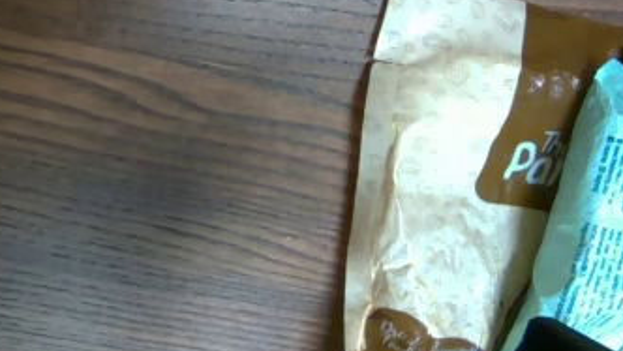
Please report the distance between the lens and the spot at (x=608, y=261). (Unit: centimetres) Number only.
19.7

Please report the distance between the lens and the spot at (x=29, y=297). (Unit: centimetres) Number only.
20.0

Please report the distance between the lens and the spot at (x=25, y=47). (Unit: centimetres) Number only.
17.1

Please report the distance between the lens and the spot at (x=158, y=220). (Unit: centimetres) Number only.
20.1

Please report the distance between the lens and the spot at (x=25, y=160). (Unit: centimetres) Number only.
18.3

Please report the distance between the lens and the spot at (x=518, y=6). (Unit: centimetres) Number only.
20.1

